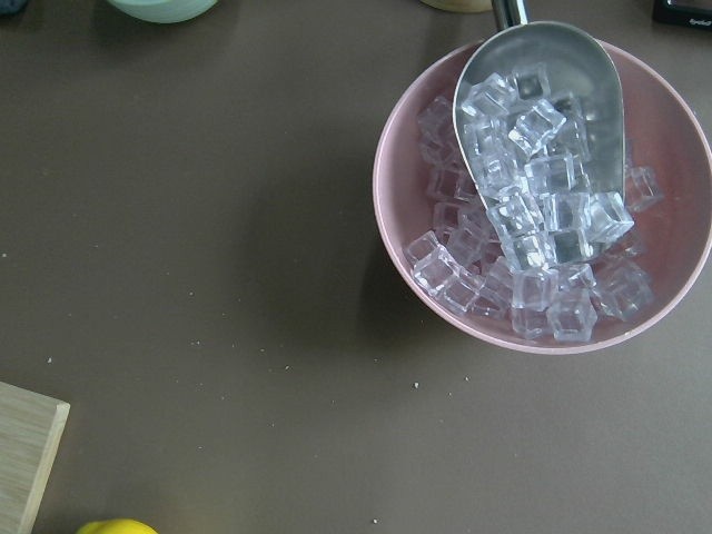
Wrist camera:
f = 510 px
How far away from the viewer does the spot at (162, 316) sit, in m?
Somewhere near 0.410 m.
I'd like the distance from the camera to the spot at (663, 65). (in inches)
Roughly 16.2 in.
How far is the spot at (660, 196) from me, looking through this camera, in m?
Somewhere near 0.335 m.
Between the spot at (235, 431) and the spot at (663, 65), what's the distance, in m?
Close to 0.444 m.
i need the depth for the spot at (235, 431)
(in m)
Close to 0.389 m.
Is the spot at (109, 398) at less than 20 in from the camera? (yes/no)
yes
